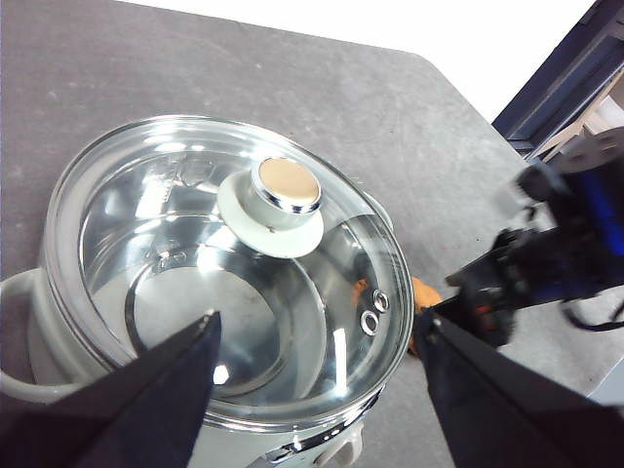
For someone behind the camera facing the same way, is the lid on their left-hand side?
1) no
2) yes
2
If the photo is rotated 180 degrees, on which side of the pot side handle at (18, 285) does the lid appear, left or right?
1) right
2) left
2
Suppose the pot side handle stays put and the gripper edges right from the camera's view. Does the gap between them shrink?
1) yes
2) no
2
